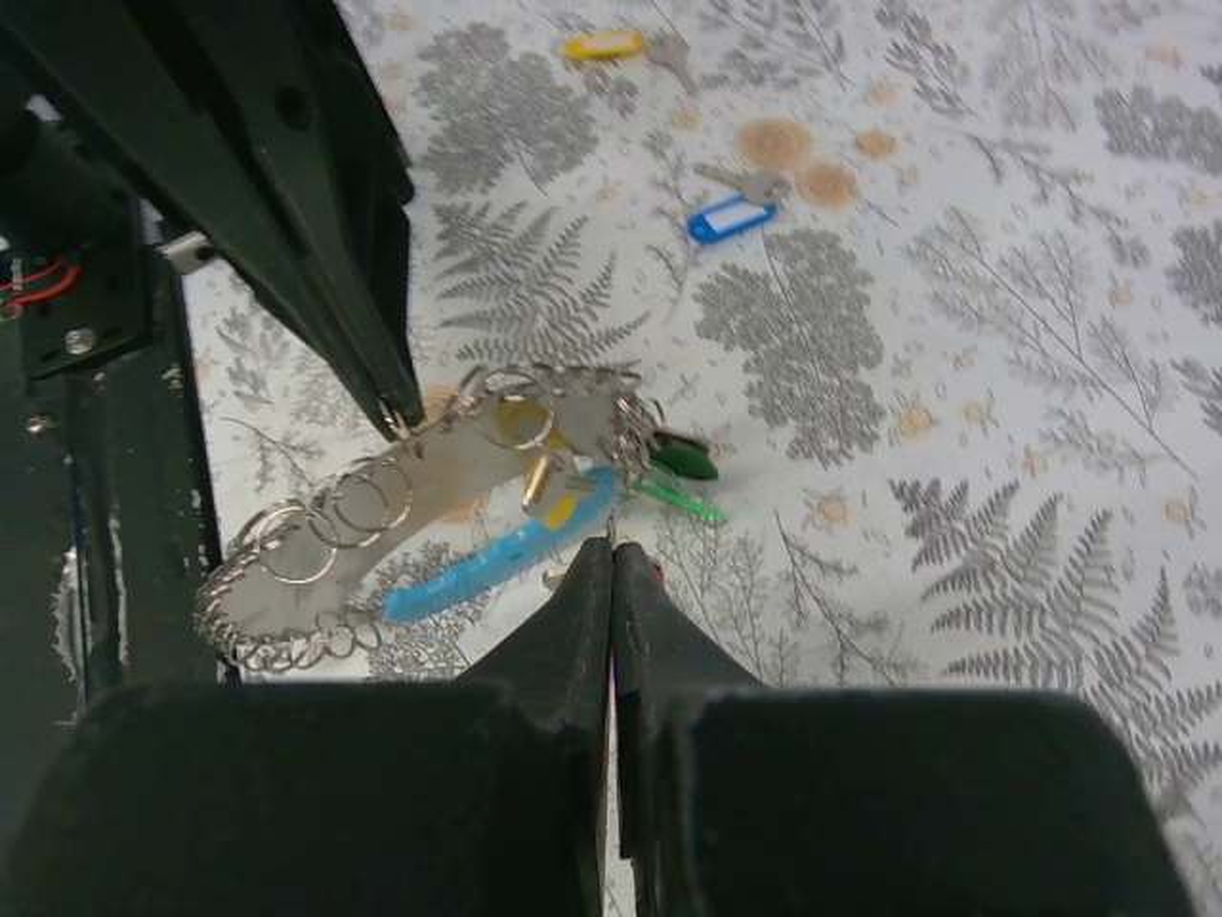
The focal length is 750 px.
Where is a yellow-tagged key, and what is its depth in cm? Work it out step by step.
Location: (625, 42)
Endpoints: (565, 49), (645, 41)
Size in the image = sqrt((645 - 565)^2 + (49 - 41)^2) = 80 px
Actual size ≈ 4.9 cm
Depth = focal length * actual size / size in the image = 750 * 4.9 / 80 = 45.9 cm
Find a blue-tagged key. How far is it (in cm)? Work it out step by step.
Location: (722, 220)
Endpoints: (689, 234), (769, 202)
Size in the image = sqrt((769 - 689)^2 + (234 - 202)^2) = 86 px
Actual size ≈ 4.5 cm
Depth = focal length * actual size / size in the image = 750 * 4.5 / 86 = 39.2 cm
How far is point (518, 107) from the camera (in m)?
0.440
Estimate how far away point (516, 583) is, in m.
0.328
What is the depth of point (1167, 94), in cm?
38.9
